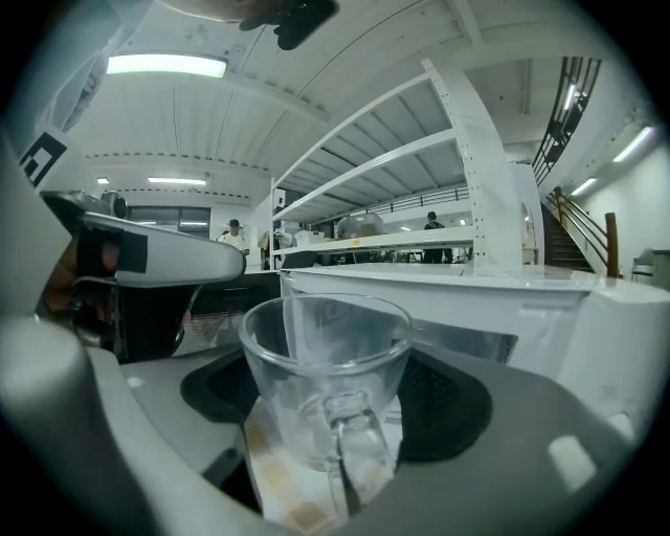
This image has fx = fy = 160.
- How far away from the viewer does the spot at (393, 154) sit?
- 0.63 metres from the camera.
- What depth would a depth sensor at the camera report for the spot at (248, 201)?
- It's about 4.42 metres away.
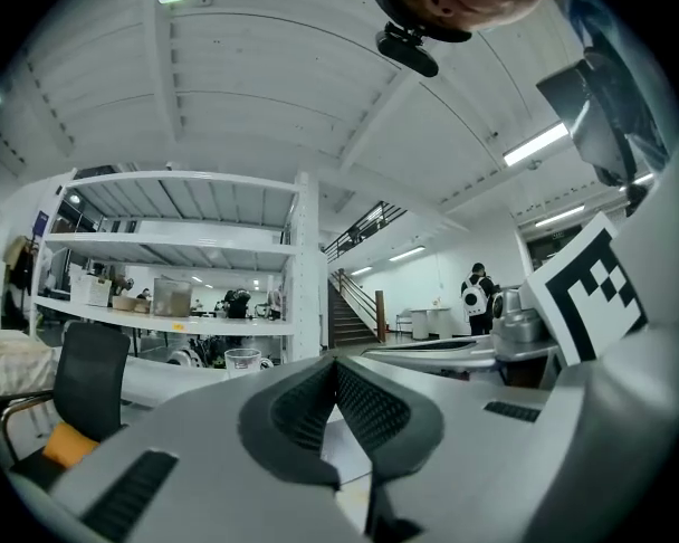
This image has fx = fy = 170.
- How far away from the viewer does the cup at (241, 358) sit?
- 0.28 metres from the camera.
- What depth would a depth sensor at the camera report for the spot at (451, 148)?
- It's about 1.56 metres away.
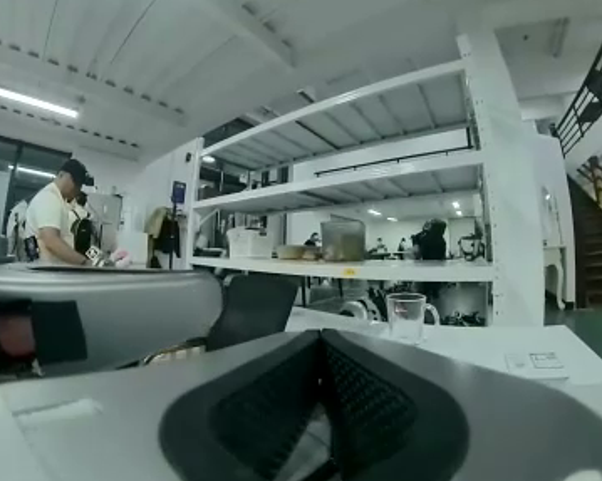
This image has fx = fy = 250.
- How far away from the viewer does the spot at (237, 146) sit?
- 1.70 metres from the camera.
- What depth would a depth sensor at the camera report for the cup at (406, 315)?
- It's about 0.46 metres away.
